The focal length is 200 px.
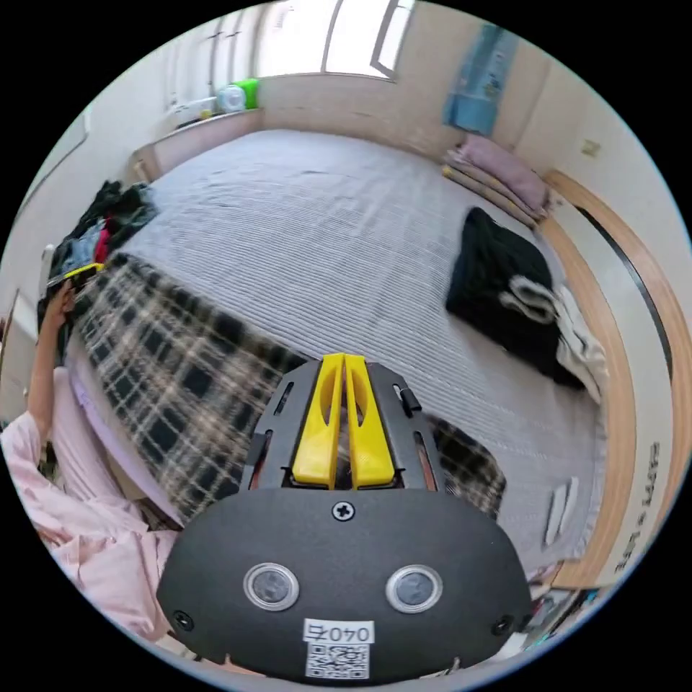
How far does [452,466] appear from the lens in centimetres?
24.2

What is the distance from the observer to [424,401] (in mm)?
276
